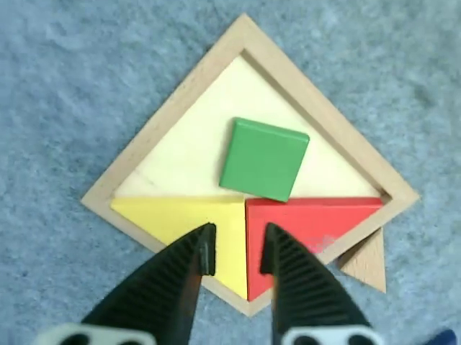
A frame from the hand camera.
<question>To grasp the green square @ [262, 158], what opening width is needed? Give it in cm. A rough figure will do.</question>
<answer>About 3 cm, judging by the image.</answer>
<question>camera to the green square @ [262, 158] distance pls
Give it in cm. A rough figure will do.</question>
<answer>Close to 15 cm.</answer>
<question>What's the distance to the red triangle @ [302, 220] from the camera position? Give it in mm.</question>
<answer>Looks like 164 mm.</answer>
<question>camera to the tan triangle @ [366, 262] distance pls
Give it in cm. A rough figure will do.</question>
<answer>About 18 cm from the camera.</answer>
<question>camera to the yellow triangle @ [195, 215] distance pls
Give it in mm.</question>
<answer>Roughly 165 mm from the viewpoint.</answer>
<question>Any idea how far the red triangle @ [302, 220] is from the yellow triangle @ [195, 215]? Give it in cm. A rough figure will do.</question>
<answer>Around 5 cm, point to point.</answer>
